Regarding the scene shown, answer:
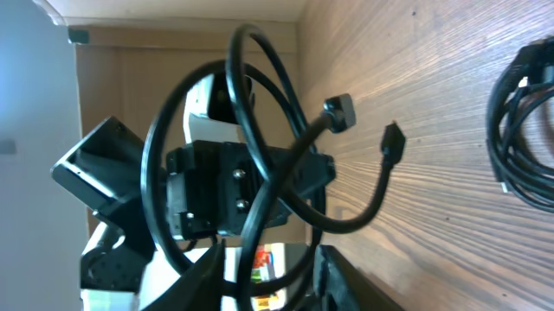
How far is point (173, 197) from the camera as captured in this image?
0.632ft

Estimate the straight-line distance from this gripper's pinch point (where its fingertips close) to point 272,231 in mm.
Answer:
979

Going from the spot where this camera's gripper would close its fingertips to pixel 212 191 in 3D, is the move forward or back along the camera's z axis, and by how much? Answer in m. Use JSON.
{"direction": "forward", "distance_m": 0.107}

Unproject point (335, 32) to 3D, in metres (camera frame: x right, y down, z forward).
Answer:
(0.146, -0.292, 0.665)

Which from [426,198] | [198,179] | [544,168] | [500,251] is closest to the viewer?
[198,179]

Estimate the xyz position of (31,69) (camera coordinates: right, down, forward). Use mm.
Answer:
(-1885, -663, 2160)

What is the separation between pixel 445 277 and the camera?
35.1 cm

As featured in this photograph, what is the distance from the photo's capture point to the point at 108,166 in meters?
0.231

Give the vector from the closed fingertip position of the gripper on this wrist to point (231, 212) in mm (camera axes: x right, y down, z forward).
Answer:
(-30, 6, 101)

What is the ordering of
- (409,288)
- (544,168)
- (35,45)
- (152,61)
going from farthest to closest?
(35,45)
(152,61)
(409,288)
(544,168)

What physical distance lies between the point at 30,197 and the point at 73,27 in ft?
6.435

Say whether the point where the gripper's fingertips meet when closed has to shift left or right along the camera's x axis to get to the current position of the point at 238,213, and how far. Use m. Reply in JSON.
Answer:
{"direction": "left", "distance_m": 0.024}

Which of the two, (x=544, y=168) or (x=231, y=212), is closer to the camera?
(x=231, y=212)

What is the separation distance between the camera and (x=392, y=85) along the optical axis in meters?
0.446

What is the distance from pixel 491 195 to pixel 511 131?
76 millimetres

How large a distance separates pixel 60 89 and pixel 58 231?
44.82 inches

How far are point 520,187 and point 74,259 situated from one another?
2880 mm

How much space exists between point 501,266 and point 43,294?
10.006ft

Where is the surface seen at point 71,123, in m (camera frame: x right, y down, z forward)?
(-1.623, -0.253, 2.225)

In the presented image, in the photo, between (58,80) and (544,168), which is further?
(58,80)

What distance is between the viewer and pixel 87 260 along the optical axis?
10.31 inches

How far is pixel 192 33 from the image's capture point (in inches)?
38.29

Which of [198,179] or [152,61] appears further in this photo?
[152,61]

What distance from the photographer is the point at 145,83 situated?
3.174 feet

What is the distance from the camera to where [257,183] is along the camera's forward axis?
0.674 feet

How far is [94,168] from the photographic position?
228mm

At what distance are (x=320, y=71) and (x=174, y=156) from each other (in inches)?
26.14
